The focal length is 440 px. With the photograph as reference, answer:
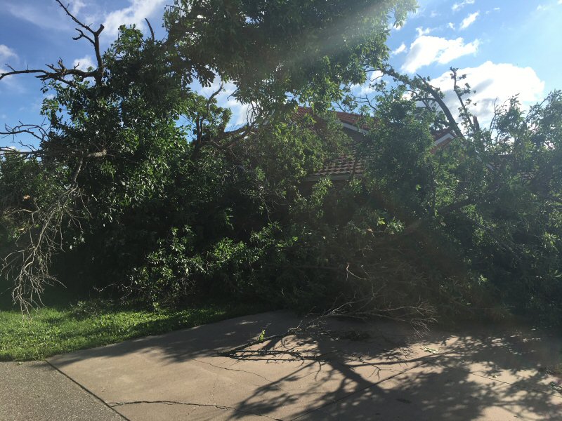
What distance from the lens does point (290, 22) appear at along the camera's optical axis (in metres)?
7.16

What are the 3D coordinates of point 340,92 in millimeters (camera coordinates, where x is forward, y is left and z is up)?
(9234, -1239, 2470)

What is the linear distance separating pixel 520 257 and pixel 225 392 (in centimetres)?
540

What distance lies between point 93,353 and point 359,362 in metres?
3.29

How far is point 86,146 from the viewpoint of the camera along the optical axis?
23.4 feet

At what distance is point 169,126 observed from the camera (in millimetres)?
8391

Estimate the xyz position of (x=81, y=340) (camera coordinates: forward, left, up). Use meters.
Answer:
(5.96, 2.69, -1.75)

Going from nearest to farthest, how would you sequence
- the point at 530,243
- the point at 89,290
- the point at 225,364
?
1. the point at 225,364
2. the point at 530,243
3. the point at 89,290

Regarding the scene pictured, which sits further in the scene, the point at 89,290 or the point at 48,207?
the point at 89,290

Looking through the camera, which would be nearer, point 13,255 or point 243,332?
point 243,332

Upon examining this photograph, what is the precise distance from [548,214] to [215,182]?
21.6ft

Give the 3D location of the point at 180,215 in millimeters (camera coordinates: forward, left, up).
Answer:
(9398, 2126, -112)

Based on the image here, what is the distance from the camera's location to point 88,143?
23.7 ft

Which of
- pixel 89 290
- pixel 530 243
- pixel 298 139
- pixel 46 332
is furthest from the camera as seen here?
pixel 298 139

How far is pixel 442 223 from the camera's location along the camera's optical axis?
771 centimetres

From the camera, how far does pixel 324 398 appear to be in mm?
4285

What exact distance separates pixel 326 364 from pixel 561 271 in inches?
183

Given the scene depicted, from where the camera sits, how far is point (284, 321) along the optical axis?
23.8 feet

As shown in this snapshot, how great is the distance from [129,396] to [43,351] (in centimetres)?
191

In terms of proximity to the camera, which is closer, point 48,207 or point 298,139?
point 48,207

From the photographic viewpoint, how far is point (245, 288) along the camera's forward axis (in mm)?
8609

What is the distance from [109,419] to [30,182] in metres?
4.07

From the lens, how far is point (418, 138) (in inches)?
304
